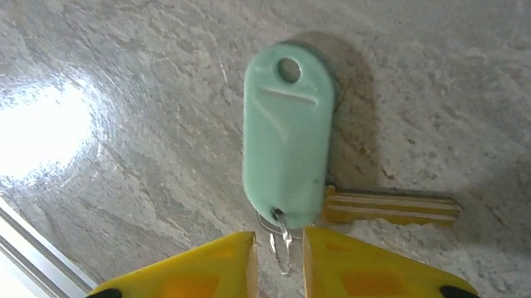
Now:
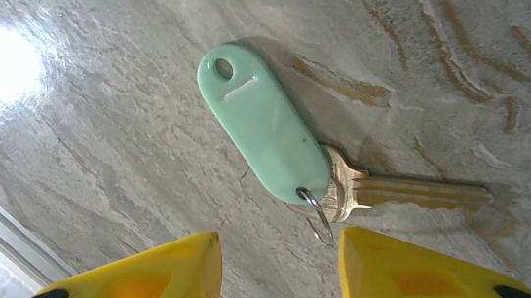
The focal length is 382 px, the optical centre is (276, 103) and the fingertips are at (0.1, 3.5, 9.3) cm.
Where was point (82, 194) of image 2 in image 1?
[125, 204]
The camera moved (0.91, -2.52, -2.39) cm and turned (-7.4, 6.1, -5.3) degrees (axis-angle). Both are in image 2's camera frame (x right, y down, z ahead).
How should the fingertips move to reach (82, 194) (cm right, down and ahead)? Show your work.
Match in image 1: (125, 204)
Lens distortion: small
Corrected for the turn = (125, 204) rotated by (7.4, -6.1, 5.3) degrees = (73, 140)
Disparity in y = 140 - 194 = -54 px
Pixels from centre = 140 - 103 = 37 px
Depth = (focal length * move down - pixels from centre * move ahead) / disparity = (382 * (-2.52) - 37 * (-2.39)) / (-54) = (-962.64 - (-88.43)) / (-54) = -874.21 / (-54) = 16.2 cm
Right of the camera = (x - centre x) * depth / focal length = (82 - 276) * 16.2 / 382 = -8.2 cm
Down from the camera = (y - centre y) * depth / focal length = (194 - 103) * 16.2 / 382 = 3.9 cm
Offset = (right, down, depth) - fingertips = (-8.2, 3.9, 16.2) - (0.1, 3.5, 9.3) = (-8.3, 0.4, 6.9) cm
If I closed now, would that point be between the fingertips? no
